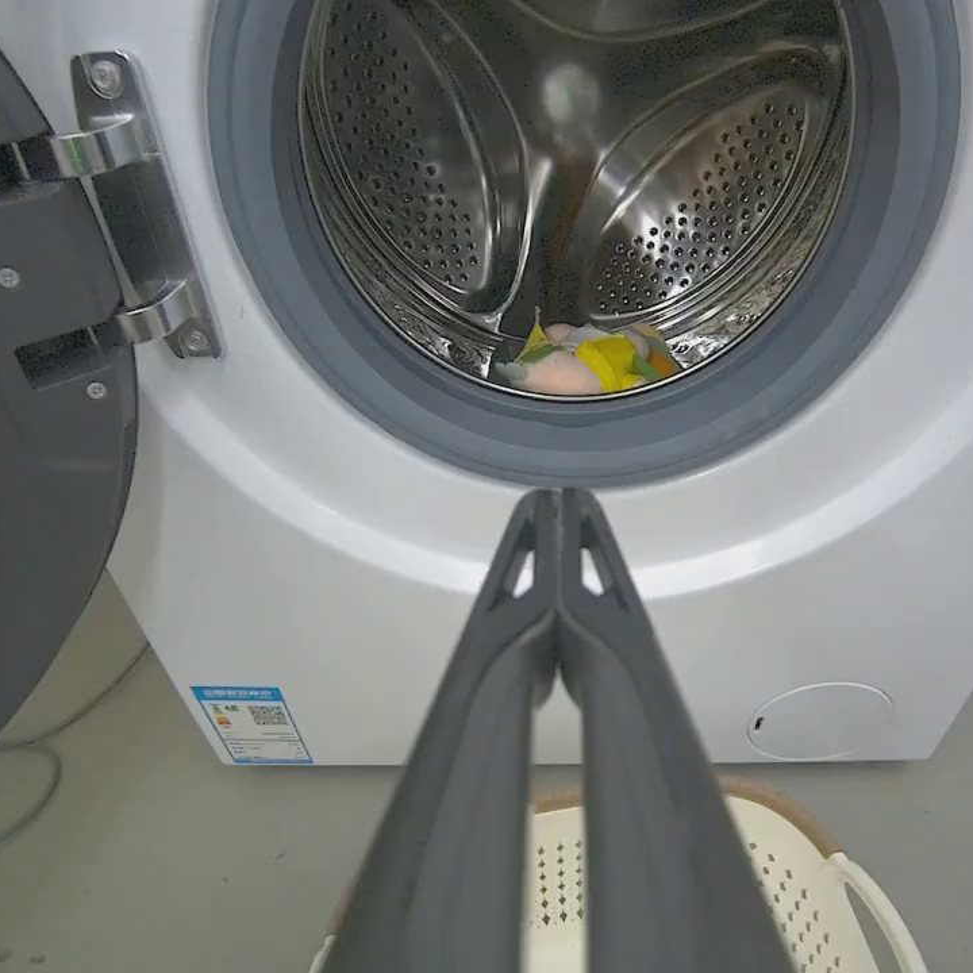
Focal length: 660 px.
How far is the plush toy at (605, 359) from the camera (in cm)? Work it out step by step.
Physical span ≈ 11.0 cm
Edge pixels: (514, 359), (673, 359)
Span in pixels = 673 − 514 = 159 px
Depth = focal length × physical span ÷ span in pixels = 660 × 11.0 ÷ 159 = 45.7 cm
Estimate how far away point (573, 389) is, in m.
0.467
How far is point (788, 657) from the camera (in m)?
0.473
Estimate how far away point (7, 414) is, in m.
0.271
